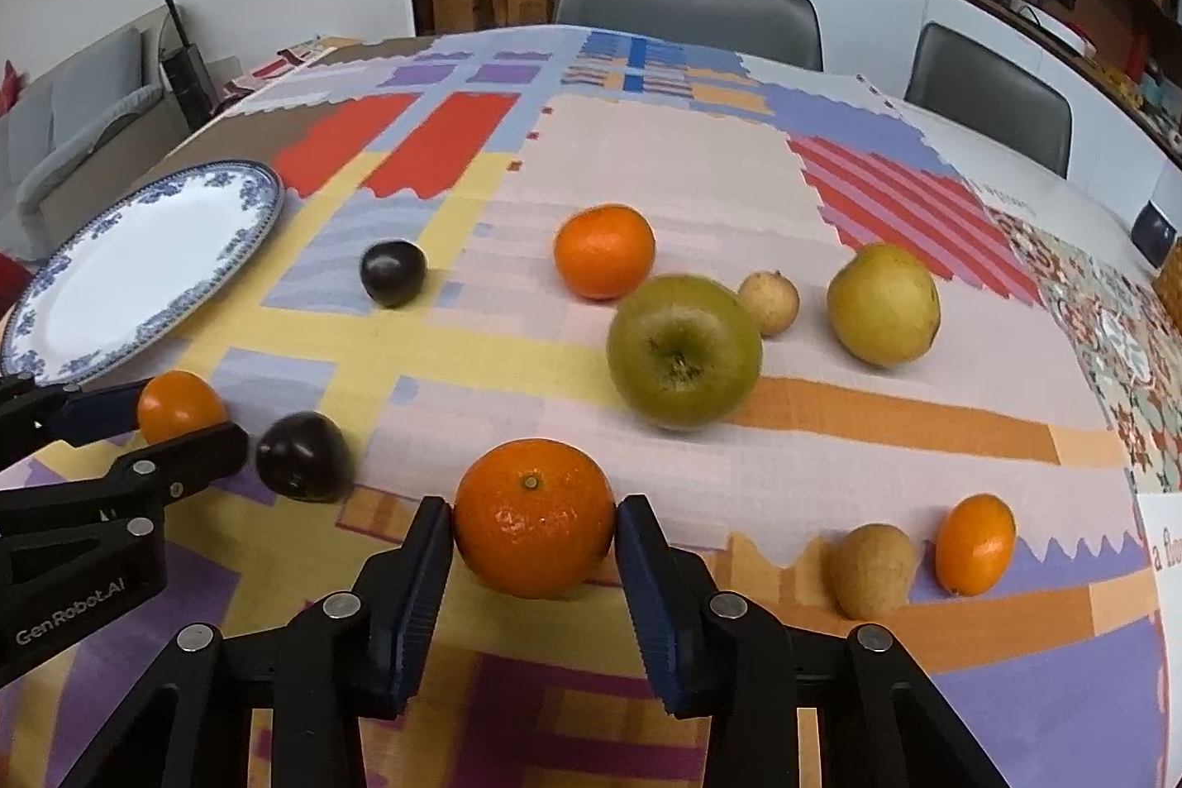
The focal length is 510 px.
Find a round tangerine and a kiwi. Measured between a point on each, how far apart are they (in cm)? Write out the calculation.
Round tangerine: at (535, 517), depth ≈ 10.3 cm
Kiwi: at (871, 569), depth ≈ 11.0 cm
Gap across the image ≈ 9.5 cm
Depth gap = 11.0 - 10.3 = 0.7 cm
Straight-line distance = √(gap across the image² + depth gap²) = √(9.5² + 0.7²) = 9.5 cm
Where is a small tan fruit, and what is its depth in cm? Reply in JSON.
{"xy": [770, 302], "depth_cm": 17.8}
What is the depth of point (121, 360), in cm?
17.1
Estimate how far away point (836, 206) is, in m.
0.265
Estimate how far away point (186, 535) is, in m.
0.139
